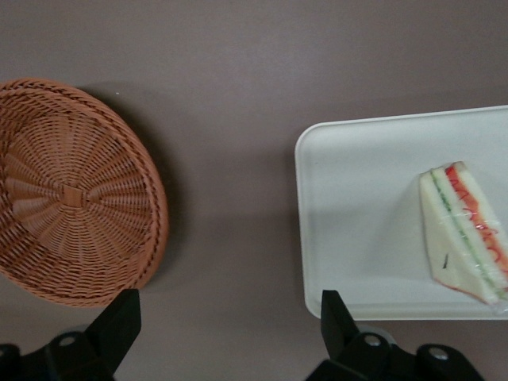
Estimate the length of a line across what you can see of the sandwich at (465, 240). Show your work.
True span: about 14.5 cm
Opposite edges: (456, 162), (472, 297)
Apparent span = sqrt((472 - 456)^2 + (297 - 162)^2) = 136 px
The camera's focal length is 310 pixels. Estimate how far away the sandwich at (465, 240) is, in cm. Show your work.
Distance from the camera = focal length * true span / apparent span = 310 * 14.5 / 136 = 33.1 cm
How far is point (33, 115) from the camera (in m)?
0.385
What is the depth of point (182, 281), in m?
0.447
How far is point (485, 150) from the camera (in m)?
0.341
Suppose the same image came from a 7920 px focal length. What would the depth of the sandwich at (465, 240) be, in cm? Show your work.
Distance from the camera = focal length * true span / apparent span = 7920 * 14.5 / 136 = 844.4 cm
